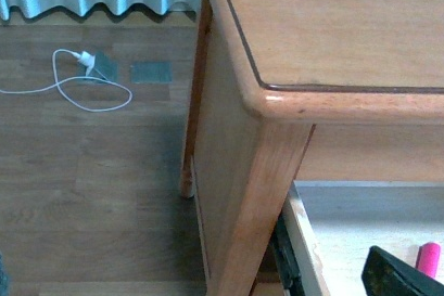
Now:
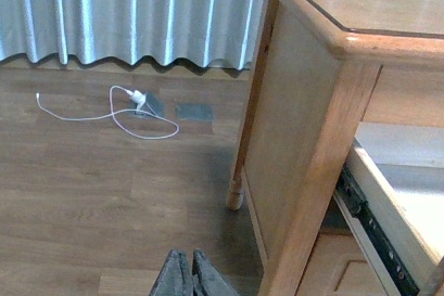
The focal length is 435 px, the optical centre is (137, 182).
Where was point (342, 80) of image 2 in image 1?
[264, 141]
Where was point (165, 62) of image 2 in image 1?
[119, 11]
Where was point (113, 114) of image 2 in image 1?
[58, 84]
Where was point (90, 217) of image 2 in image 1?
[30, 218]
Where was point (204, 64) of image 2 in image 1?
[162, 10]
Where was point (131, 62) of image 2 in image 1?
[81, 13]
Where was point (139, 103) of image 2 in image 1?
[88, 67]
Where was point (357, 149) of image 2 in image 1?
[293, 201]
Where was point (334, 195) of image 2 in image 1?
[269, 248]
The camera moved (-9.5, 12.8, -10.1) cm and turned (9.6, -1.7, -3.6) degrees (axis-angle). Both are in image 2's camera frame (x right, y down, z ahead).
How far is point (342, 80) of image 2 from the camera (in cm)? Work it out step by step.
Same point in image 1: (264, 141)
Lens distortion: small
Corrected for the turn = (264, 141) rotated by (-9.6, 1.7, 3.6) degrees = (278, 223)
Disparity in y = 223 - 80 = 143 px
Pixels from centre = 223 - 182 = 41 px
Depth = (focal length * move down - pixels from centre * move ahead) / disparity = (435 * 12.8 - 41 * (-10.1)) / 143 = (5568 - (-414.1)) / 143 = 5982.1 / 143 = 41.8 cm
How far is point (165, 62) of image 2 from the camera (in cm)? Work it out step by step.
Same point in image 1: (119, 11)
Lens distortion: small
Corrected for the turn = (119, 11) rotated by (-9.6, 1.7, 3.6) degrees = (141, 90)
Disparity in y = 90 - 62 = 28 px
Pixels from centre = 90 - 182 = -92 px
Depth = (focal length * move down - pixels from centre * move ahead) / disparity = (435 * 12.8 - (-92) * (-10.1)) / 28 = (5568 - 929.2) / 28 = 4638.8 / 28 = 165.7 cm
